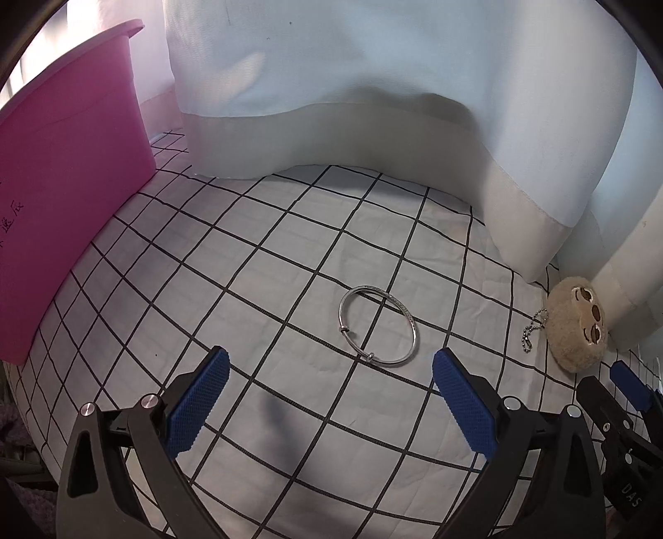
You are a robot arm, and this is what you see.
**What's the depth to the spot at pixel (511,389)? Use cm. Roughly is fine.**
About 13 cm.

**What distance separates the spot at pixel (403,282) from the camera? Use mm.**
About 166 mm from the camera.

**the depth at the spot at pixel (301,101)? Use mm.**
About 167 mm.

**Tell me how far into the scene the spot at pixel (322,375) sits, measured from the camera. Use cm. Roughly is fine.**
Looks like 13 cm.

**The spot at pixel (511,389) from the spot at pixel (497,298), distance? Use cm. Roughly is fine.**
Around 7 cm.

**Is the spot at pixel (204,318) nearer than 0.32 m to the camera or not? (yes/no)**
yes

